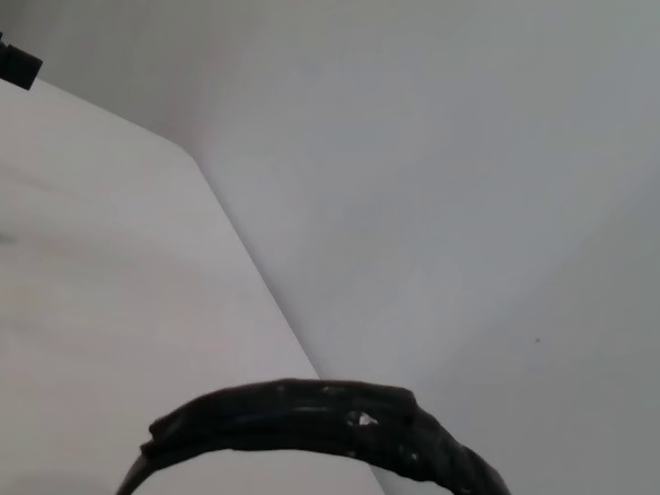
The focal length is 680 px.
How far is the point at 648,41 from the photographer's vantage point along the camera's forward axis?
458 millimetres

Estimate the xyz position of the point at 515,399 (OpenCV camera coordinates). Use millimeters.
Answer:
(124, 102, 458)

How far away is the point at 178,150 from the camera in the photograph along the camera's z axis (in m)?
0.777

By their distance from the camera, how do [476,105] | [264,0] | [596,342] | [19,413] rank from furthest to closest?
1. [264,0]
2. [476,105]
3. [596,342]
4. [19,413]

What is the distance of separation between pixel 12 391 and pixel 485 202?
0.339m

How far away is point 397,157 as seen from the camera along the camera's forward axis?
581 mm

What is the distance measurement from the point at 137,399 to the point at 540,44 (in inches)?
14.93

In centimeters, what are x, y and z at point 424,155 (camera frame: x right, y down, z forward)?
(7.8, -7.6, 56.3)

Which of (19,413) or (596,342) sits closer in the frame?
(19,413)

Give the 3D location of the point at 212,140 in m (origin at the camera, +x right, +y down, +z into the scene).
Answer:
(-0.133, -0.122, 0.776)

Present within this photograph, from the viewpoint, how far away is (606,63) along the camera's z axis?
1.557 feet

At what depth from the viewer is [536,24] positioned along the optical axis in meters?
0.522

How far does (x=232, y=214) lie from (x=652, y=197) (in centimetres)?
41.4

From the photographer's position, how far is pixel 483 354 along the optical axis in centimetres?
48.1

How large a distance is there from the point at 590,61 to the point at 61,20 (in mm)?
965

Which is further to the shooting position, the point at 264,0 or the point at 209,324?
the point at 264,0

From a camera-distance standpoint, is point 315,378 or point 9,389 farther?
point 315,378

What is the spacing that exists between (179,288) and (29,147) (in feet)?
0.551

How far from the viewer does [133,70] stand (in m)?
0.949

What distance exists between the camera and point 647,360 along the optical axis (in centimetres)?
41.0

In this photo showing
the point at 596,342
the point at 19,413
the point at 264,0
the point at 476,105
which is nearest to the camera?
the point at 19,413

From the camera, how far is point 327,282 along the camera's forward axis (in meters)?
0.597

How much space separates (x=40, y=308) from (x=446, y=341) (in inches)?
10.86
